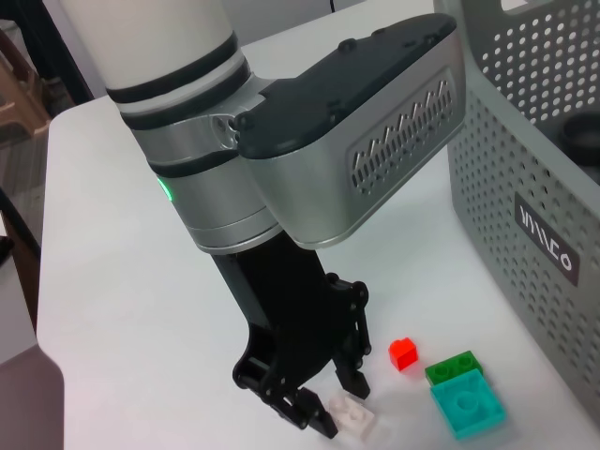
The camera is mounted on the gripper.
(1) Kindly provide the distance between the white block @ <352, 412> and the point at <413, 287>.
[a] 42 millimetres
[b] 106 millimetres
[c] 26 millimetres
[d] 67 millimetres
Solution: [b] 106 millimetres
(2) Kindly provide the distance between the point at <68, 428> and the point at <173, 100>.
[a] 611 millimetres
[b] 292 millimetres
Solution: [b] 292 millimetres
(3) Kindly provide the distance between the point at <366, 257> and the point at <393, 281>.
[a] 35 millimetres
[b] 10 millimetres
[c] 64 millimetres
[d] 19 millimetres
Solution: [a] 35 millimetres
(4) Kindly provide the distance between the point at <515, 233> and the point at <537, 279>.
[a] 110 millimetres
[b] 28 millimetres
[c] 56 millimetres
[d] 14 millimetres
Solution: [b] 28 millimetres
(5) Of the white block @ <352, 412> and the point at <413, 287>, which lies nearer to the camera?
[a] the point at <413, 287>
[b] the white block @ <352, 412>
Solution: [b] the white block @ <352, 412>
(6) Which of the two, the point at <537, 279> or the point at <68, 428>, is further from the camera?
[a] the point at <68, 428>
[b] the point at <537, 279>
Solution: [a] the point at <68, 428>
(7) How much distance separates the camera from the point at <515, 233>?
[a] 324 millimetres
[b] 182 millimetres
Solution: [a] 324 millimetres
